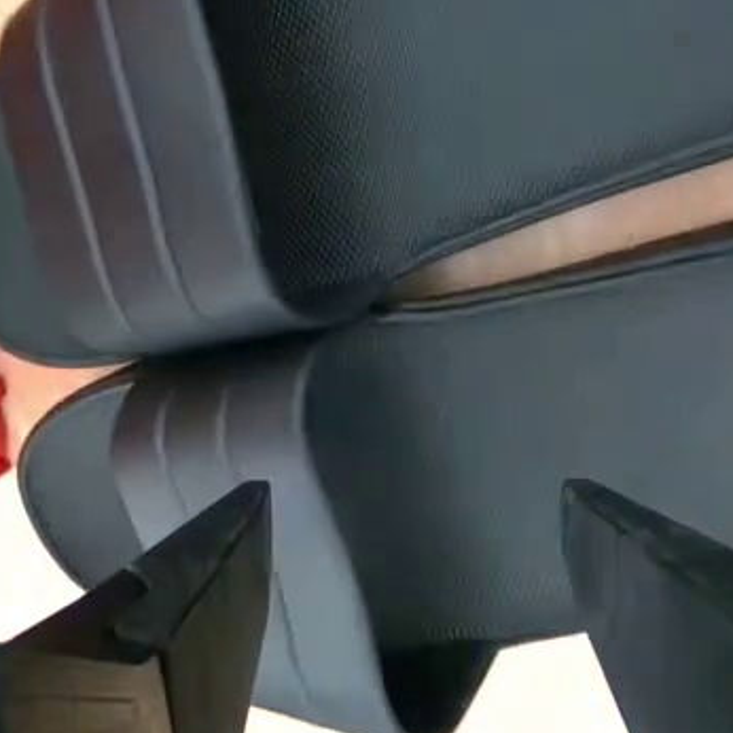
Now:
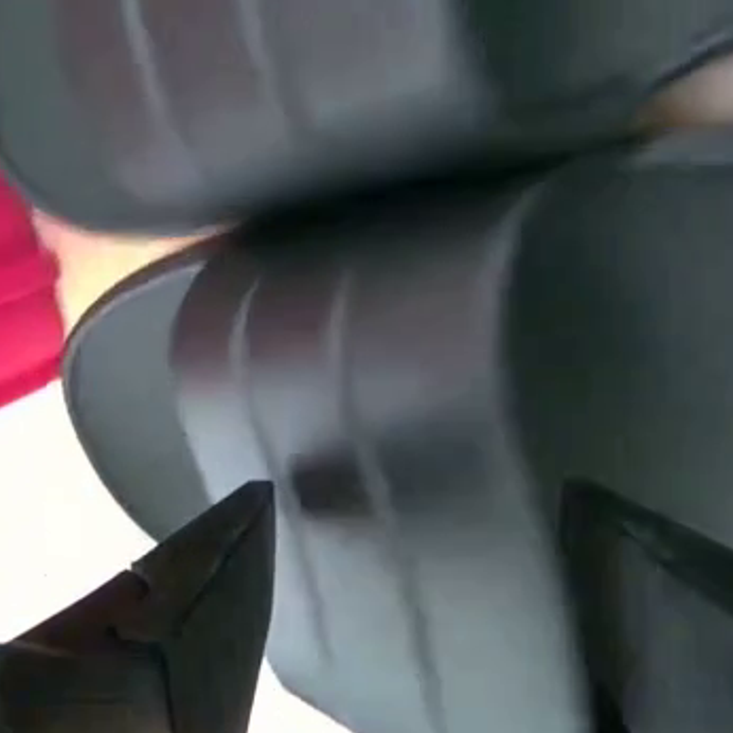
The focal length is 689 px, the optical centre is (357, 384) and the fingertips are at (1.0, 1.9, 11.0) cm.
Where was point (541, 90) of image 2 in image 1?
[317, 292]
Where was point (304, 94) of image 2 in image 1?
[192, 291]
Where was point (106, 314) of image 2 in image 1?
[58, 419]
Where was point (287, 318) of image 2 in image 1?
[188, 418]
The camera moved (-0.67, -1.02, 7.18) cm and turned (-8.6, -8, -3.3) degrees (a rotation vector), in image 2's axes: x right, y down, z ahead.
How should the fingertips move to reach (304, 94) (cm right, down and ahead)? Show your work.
Match in image 1: (192, 291)
Lens distortion: small
With the camera's turn undone = (192, 291) rotated by (8.6, 8, 3.3) degrees = (296, 179)
Parallax in y = 179 - 94 = 85 px
Pixels from centre = 179 - 384 = -205 px
Depth = (focal length * move down - pixels from centre * move ahead) / parallax = (689 * (-1.02) - (-205) * 7.18) / 85 = (-702.78 - (-1471.9)) / 85 = 769.12 / 85 = 9.0 cm
Right of the camera = (x - centre x) * depth / focal length = (304 - 357) * 9.0 / 689 = -0.7 cm
Down from the camera = (y - centre y) * depth / focal length = (94 - 384) * 9.0 / 689 = -3.8 cm
From the fingertips = (right, down, depth) - fingertips = (-0.7, -3.8, 9.0) - (1.0, 1.9, 11.0) = (-1.7, -5.7, -2.0) cm
Is that point where the fingertips would close? no
